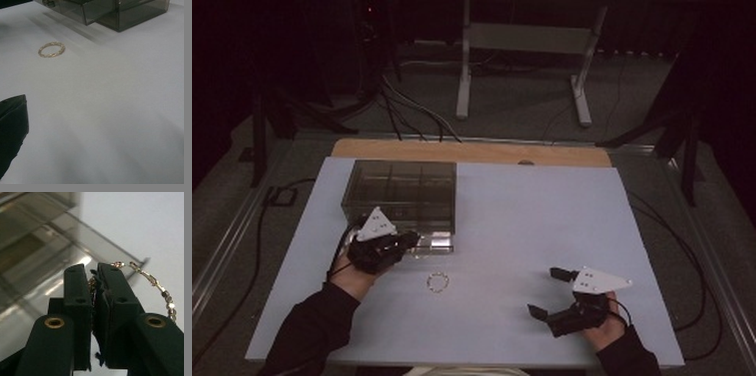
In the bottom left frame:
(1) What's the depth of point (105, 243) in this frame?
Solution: 26.8 cm
